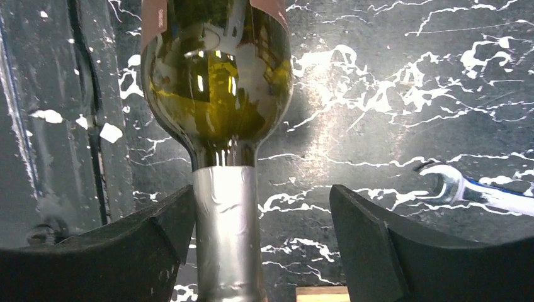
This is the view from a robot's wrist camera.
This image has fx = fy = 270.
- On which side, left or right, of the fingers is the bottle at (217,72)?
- Pretty sure it's left.
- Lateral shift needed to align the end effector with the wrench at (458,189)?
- It's 19 cm to the right.
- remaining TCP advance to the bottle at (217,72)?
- Something like 2 cm.
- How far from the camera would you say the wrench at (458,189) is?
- About 26 cm from the camera.
